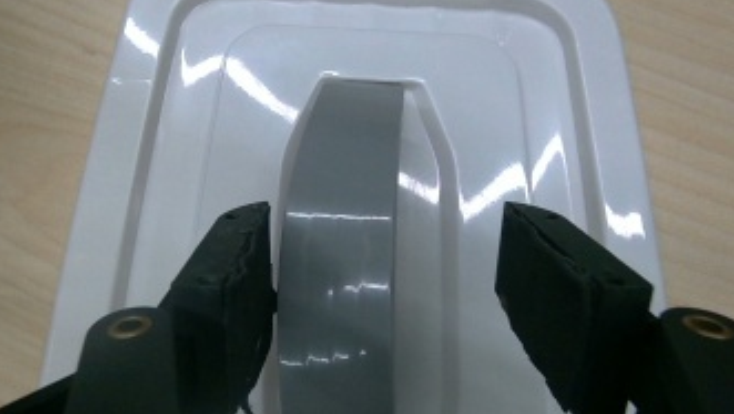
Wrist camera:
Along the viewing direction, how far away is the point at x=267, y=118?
16.0 cm.

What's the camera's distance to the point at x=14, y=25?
16.5 cm.

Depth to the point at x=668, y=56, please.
17.9 cm.

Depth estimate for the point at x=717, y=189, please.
16.4 cm.

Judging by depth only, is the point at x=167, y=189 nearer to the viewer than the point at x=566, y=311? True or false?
False.

